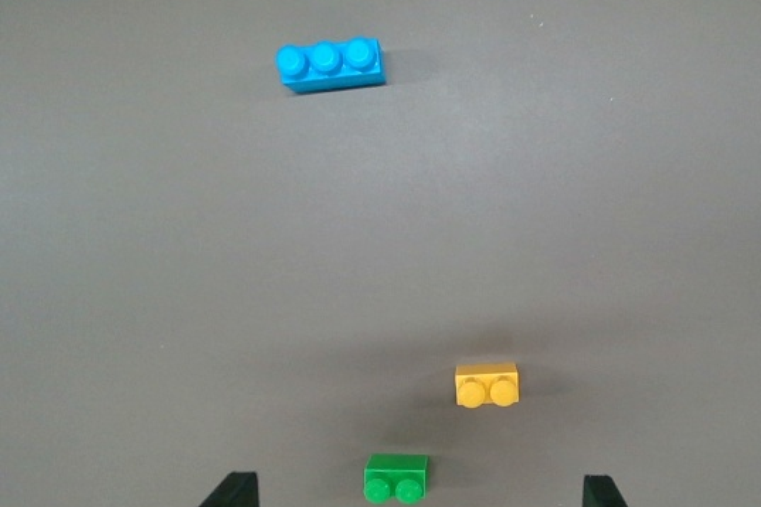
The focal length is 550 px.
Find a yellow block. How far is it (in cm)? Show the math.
Position in the image: (486, 383)
Edges: (457, 386), (517, 383)
Span in the image = √((517 - 457)² + (386 - 383)²) = 60 px
True span ≈ 6.1 cm
Depth = focal length × true span / span in the image = 550 × 6.1 / 60 = 55.9 cm
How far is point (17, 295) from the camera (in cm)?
57.6
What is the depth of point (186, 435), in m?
0.597
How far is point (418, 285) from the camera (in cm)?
57.2
